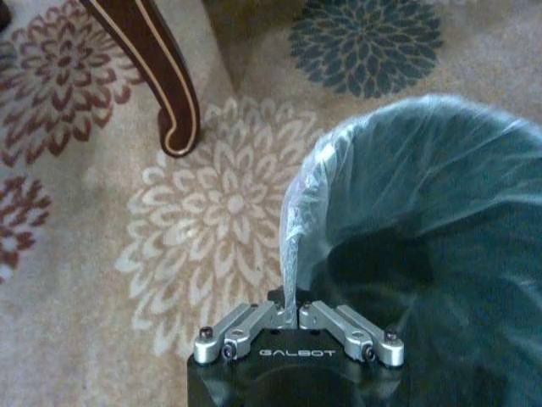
**Question:** What depth would a depth sensor at the camera report for pixel (246, 295)? Answer in cm.
**Answer:** 42.9 centimetres

**Question:** which is nearer, pixel (240, 67) or the carved table leg seen at (162, 75)
**Answer:** the carved table leg seen at (162, 75)

**Question:** Is the gap between the camera and pixel (223, 44) smaller than 37 centimetres?
**Answer:** no

**Question:** In this picture, how far from the camera is pixel (480, 71)? Answer in cm.
**Answer:** 58.1 centimetres

**Question:** Give me the depth of pixel (175, 119). Answer in cm.
**Answer:** 51.8 centimetres

**Question:** How far are pixel (223, 44) and the carved table leg seen at (162, 75) from each other? Answer in cm.
**Answer:** 30.3 centimetres

